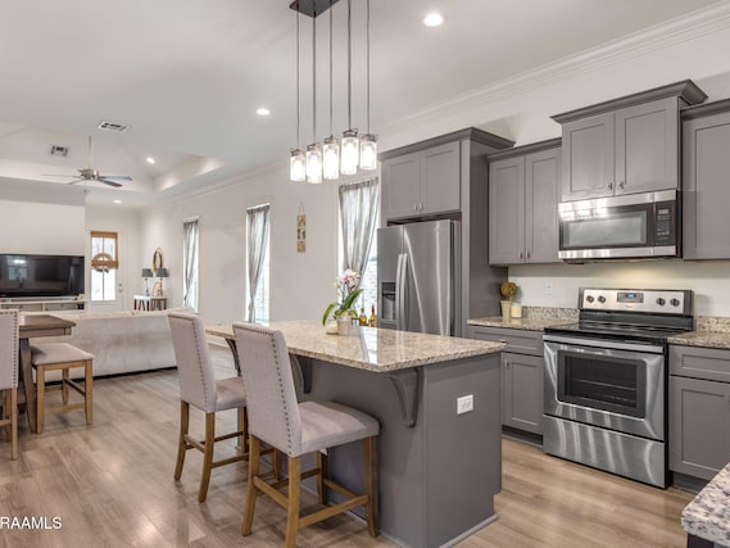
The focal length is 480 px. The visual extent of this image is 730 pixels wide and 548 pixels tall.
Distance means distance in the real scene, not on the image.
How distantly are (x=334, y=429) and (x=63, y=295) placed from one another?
335 inches

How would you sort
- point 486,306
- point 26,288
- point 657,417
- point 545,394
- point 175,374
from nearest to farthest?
point 657,417
point 545,394
point 486,306
point 175,374
point 26,288

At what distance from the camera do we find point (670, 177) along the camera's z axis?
10.1 ft

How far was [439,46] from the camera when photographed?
11.8ft

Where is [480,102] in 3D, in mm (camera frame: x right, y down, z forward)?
(1071, -1597, 4485)

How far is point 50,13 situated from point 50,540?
10.4 feet

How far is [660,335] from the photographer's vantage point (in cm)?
299

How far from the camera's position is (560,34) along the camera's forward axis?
11.3 ft

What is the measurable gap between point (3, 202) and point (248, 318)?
477 centimetres

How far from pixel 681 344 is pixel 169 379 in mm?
5291

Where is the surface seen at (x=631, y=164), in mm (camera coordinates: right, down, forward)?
(1783, -729, 3244)

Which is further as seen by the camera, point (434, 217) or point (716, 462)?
point (434, 217)

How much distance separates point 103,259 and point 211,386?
9.93 meters

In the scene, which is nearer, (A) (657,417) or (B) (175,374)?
(A) (657,417)

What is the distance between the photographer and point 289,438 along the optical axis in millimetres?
2075

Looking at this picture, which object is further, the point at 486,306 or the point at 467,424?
the point at 486,306

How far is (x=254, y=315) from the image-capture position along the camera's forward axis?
25.0 ft

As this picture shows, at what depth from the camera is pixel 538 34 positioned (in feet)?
11.3

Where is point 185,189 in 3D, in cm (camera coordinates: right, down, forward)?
(-340, -160, 904)

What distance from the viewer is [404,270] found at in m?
4.34

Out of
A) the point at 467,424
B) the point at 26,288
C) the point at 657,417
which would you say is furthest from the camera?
the point at 26,288

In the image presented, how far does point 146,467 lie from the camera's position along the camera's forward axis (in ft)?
10.5

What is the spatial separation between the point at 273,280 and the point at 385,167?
123 inches
